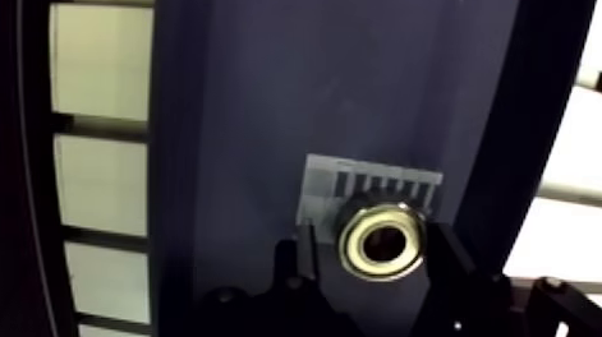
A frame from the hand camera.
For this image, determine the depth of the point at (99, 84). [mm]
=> 161
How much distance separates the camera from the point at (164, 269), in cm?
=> 16.3
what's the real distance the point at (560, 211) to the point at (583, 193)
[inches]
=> 0.7
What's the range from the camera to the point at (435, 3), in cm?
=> 14.8
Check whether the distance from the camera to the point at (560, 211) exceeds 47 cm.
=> no
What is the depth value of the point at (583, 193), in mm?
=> 196
